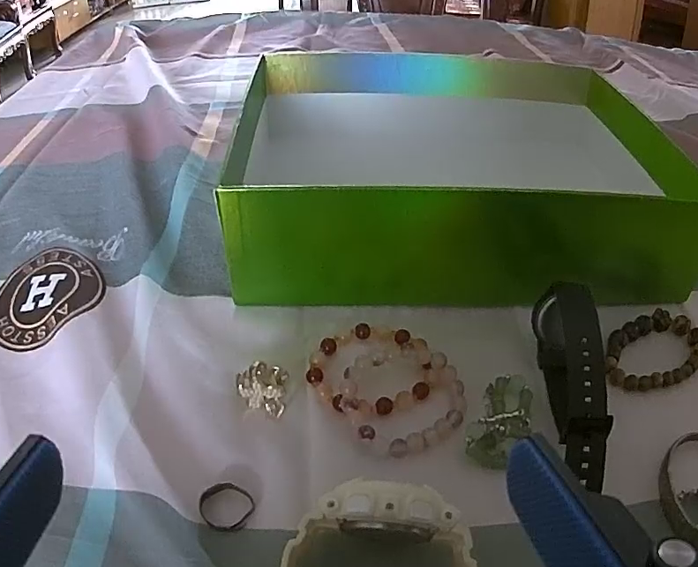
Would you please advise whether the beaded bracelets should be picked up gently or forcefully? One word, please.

Gently

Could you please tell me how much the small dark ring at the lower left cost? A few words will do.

Can't tell from the photo.

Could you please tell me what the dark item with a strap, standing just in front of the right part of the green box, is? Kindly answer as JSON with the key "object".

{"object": "wristwatch"}

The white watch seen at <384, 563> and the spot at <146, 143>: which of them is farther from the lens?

Looks like the spot at <146, 143>.

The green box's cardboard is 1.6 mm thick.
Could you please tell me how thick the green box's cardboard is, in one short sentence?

The green box's cardboard is 1.6 mm thick.

